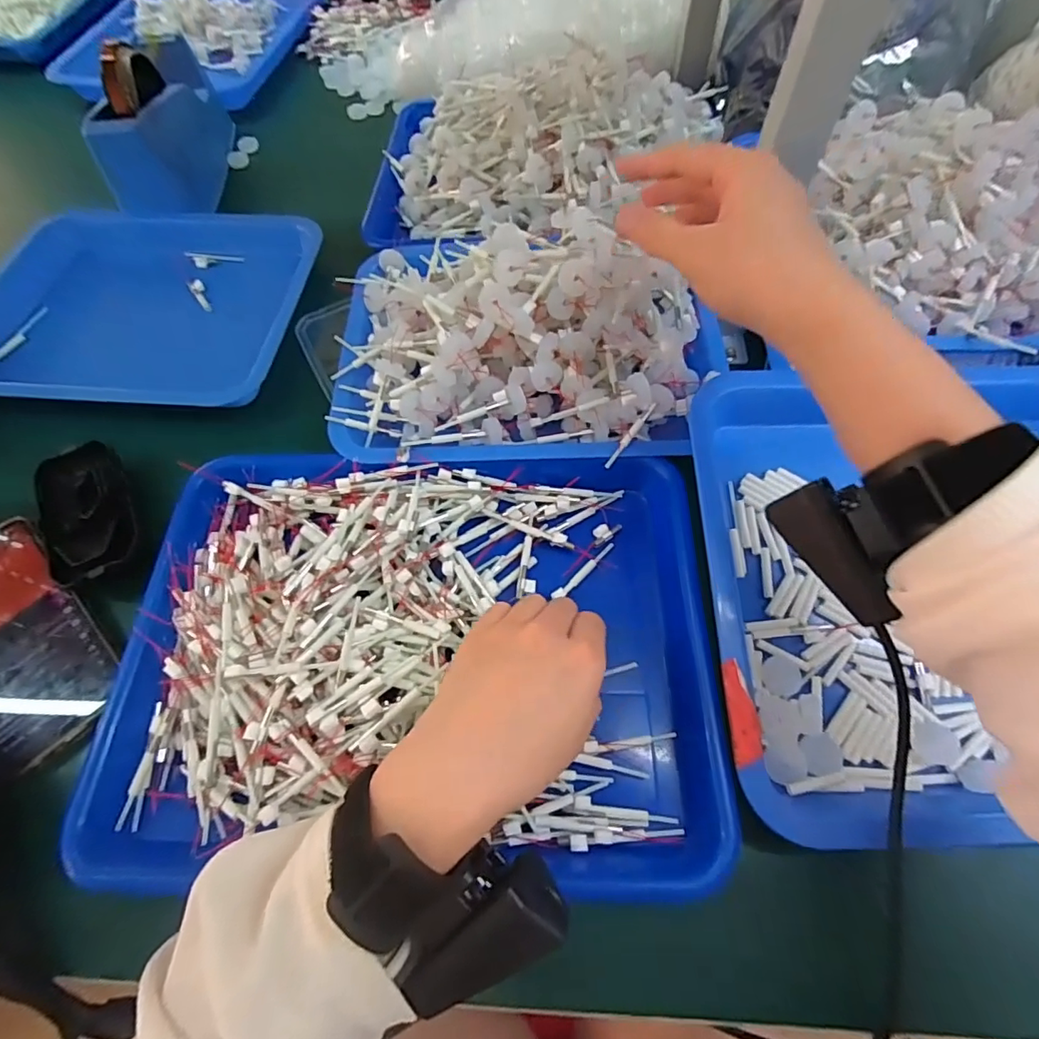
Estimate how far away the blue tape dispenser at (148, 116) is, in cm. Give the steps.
Edge pixels: (161, 40), (159, 214)
Actual size ≈ 17.1 cm
Size in pixels = √((161 - 159)² + (214 - 40)²) = 174 px
Focal length ≈ 540 px
Distance = focal length · actual size / size in pixels = 540 · 17.1 / 174 = 53.1 cm
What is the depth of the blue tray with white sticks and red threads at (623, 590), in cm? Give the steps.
Edge pixels: (63, 820), (740, 820)
Actual size ≈ 39.7 cm
Size in pixels = 740 - 63 = 677 px
Distance = focal length · actual size / size in pixels = 540 · 39.7 / 677 = 31.7 cm
